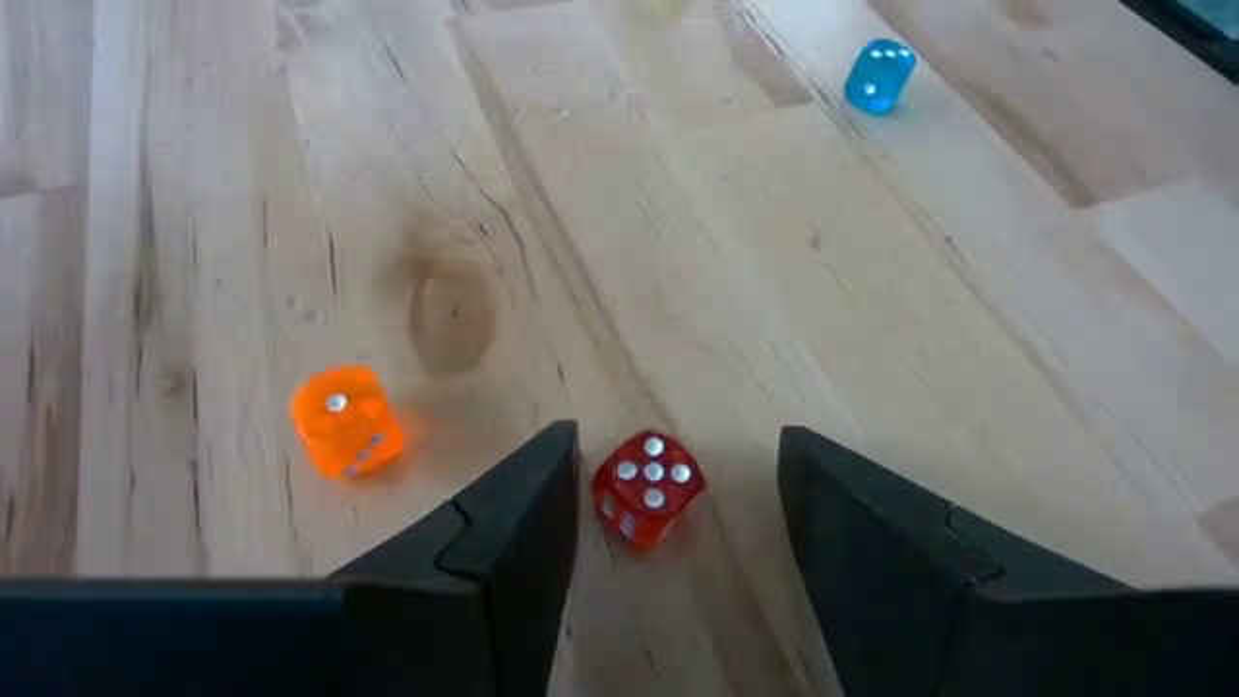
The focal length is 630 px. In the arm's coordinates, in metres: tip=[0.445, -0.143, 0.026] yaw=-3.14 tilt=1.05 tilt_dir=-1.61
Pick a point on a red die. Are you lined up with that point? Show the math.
Red die: pixel (645, 490)
Where the gripper would land if lowered vertically: (682, 463)
Error right in the picture ≈ -0.008 m
Error up in the picture ≈ -0.008 m
Picture right, in the arm's axes = (cos(yaw), sin(yaw)) = (cos(-3.14), sin(-3.14)) = (-1.000, -0.002)
Picture up, in the arm's axes = (-sin(yaw), cos(yaw)) = (0.002, -1.000)
Move = error right × picture right + error up × picture up = -0.008 × (-1.000, -0.002) + (-0.008) × (0.002, -1.000) = (0.008, 0.008) m
New position = tip + move = (0.445, -0.143) + (0.008, 0.008) = (0.453, -0.135) m
Distance to move = √(0.008² + 0.008²) = 0.011 m
Lined up (within 0.02 m)? 0.011 < 0.02, so yes
